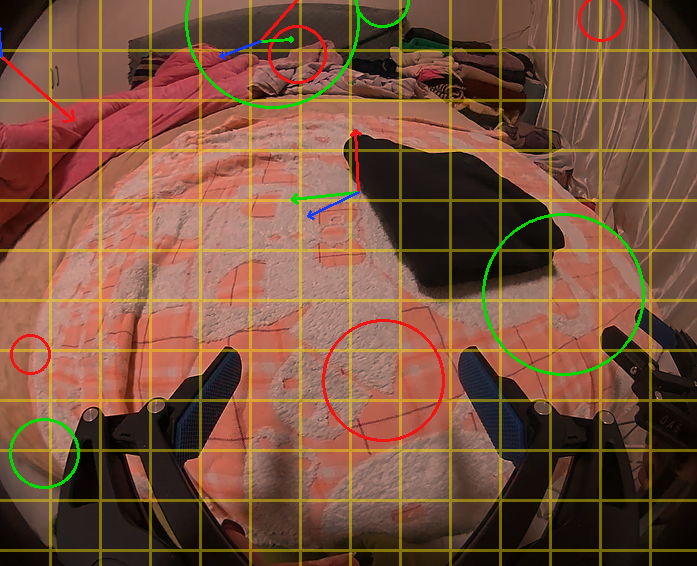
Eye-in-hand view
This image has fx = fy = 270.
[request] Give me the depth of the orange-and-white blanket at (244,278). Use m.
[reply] 0.224 metres, roughly.
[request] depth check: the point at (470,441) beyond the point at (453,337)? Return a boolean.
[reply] false
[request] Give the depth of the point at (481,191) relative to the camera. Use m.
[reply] Somewhere near 0.260 metres.
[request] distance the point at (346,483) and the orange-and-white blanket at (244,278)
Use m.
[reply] Estimated: 0.181 metres.
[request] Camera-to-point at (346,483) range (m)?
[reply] 0.131 metres or so.
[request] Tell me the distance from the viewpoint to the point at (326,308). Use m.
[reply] Its depth is about 0.207 metres.
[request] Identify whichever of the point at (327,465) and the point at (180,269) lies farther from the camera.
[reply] The point at (180,269) is further.
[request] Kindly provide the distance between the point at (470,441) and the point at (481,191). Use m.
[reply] Best guess: 0.245 metres.
